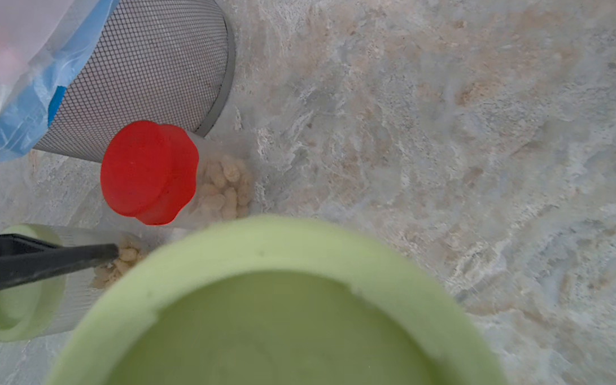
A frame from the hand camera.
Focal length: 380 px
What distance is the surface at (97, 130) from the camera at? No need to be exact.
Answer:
The range from the camera to the surface at (97, 130) is 30 cm.
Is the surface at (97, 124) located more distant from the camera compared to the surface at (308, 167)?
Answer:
No
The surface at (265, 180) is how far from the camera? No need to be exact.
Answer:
The surface at (265, 180) is at a depth of 37 cm.
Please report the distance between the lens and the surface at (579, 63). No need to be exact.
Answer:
The distance from the camera to the surface at (579, 63) is 29 cm.
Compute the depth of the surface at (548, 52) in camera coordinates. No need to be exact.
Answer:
Along the camera's viewing axis, the surface at (548, 52) is 30 cm out.
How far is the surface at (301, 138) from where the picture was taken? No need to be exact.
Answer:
The depth at the surface at (301, 138) is 36 cm.
